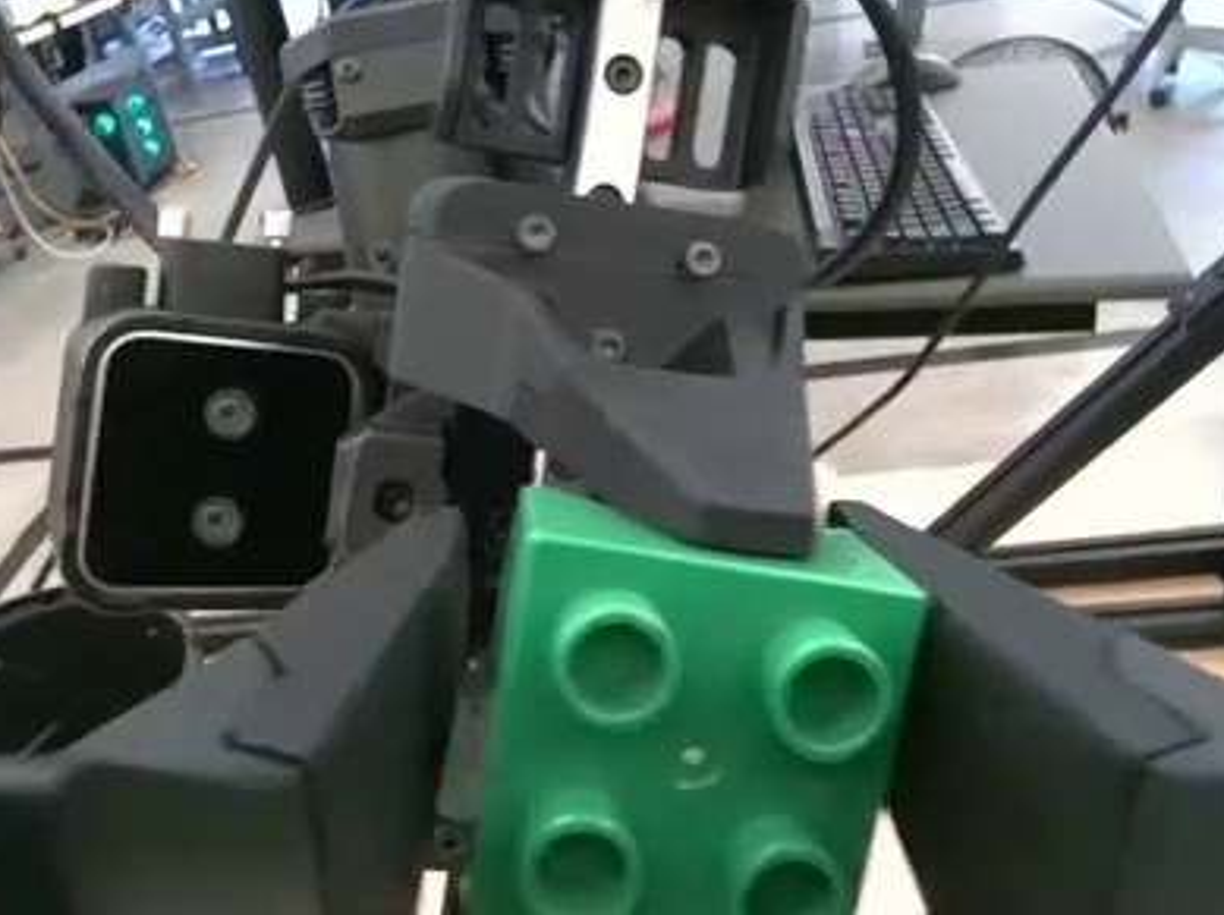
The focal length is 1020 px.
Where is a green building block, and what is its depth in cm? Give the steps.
Location: (700, 702)
Opposite edges: (493, 699), (892, 758)
Size in pixels = √((892 - 493)² + (758 - 699)²) = 403 px
Physical size ≈ 3.3 cm
Depth = focal length · physical size / size in pixels = 1020 · 3.3 / 403 = 8.4 cm
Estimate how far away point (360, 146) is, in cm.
24.5
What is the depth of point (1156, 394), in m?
0.465
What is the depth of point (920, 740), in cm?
8.3
